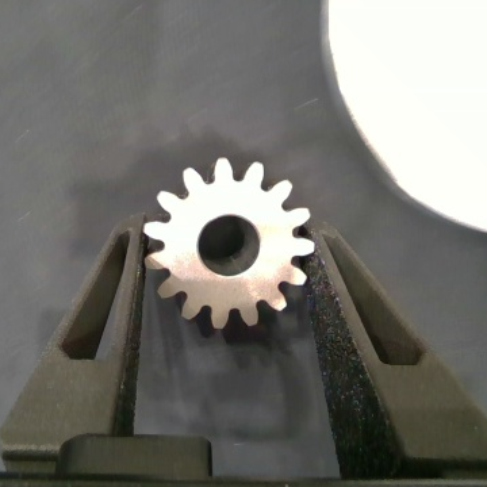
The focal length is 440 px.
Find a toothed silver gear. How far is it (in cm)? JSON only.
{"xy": [229, 196], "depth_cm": 11.2}
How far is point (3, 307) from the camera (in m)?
0.136
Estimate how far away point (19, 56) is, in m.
0.126
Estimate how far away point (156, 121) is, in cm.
13.1
